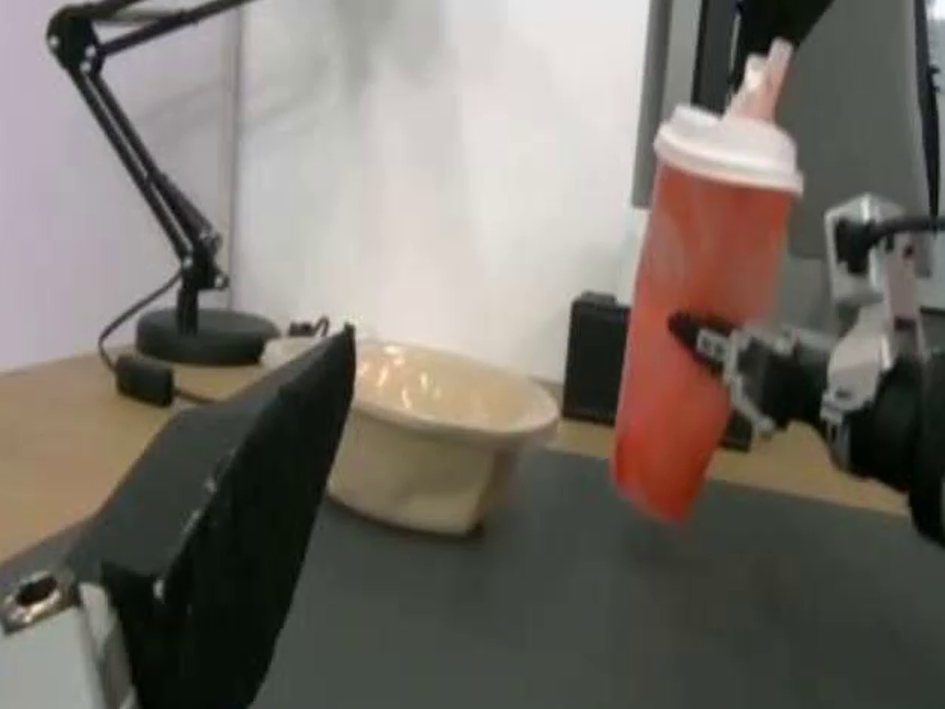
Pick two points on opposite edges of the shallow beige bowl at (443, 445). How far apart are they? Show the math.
Actual size ≈ 13.0 cm
Edge pixels: (425, 531), (463, 357)
Size in the image = √((463 - 425)² + (531 - 357)²) = 178 px
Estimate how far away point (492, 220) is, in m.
0.95
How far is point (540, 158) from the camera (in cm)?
93.1
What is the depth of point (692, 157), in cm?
43.5
